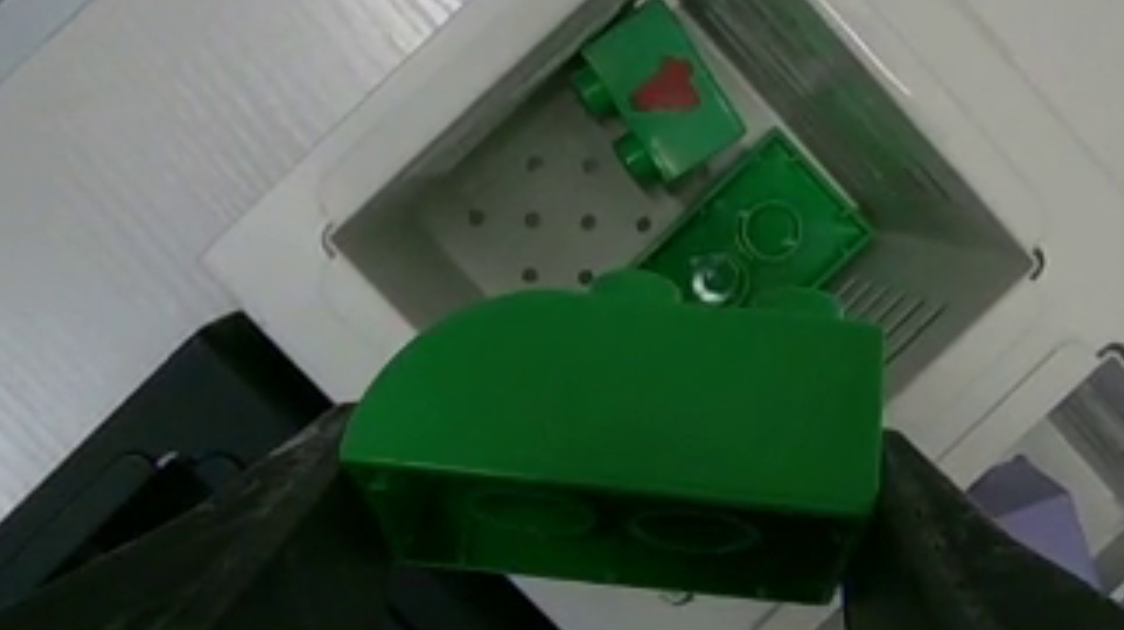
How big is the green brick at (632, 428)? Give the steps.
Real size ≈ 4.8 cm
Edges: (362, 399), (881, 456)
Apparent size = √((881 - 362)² + (456 - 399)²) = 522 px
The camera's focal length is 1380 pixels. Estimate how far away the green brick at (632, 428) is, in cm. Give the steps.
Depth = focal length · real size / apparent size = 1380 · 4.8 / 522 = 12.7 cm
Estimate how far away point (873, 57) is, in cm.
19.9
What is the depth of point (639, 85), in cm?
26.5
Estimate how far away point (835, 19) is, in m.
0.20
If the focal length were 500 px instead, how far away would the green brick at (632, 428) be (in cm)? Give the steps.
Depth = focal length · real size / apparent size = 500 · 4.8 / 522 = 4.6 cm
